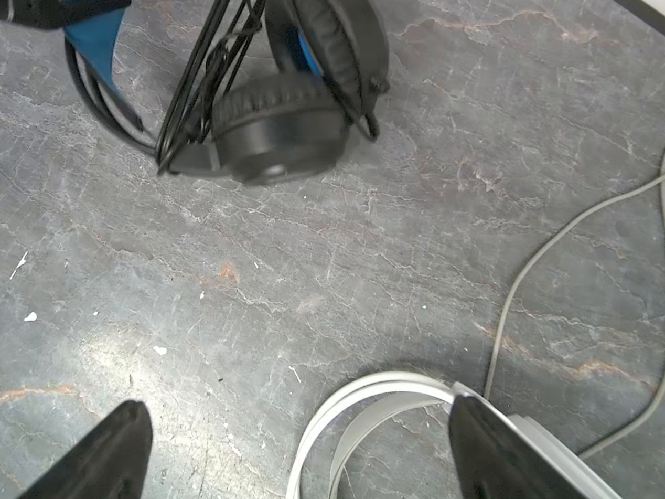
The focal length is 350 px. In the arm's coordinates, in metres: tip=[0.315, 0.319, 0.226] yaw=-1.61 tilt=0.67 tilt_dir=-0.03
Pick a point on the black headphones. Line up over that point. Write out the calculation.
Black headphones: at (270, 131)
Spot straight below the gripper: (296, 328)
Gap right in the image: about -0.016 m
Gap up in the image: about 0.117 m
Image right, in the arm's axes = (cos(yaw), sin(yaw)) = (cos(-1.61), sin(-1.61)) = (-0.039, -0.999)
Image up, in the arm's axes = (-sin(yaw), cos(yaw)) = (0.999, -0.039)
Move = gap right * image right + gap up * image up = -0.016 * (-0.039, -0.999) + 0.117 * (0.999, -0.039) = (0.118, 0.011) m
Target = tip + move = (0.315, 0.319) + (0.118, 0.011) = (0.433, 0.330) m
Length of the move = sqrt(0.118^2 + 0.011^2) = 0.119 m
Already lined up (within 0.02 m)? 0.119 >= 0.02, so no
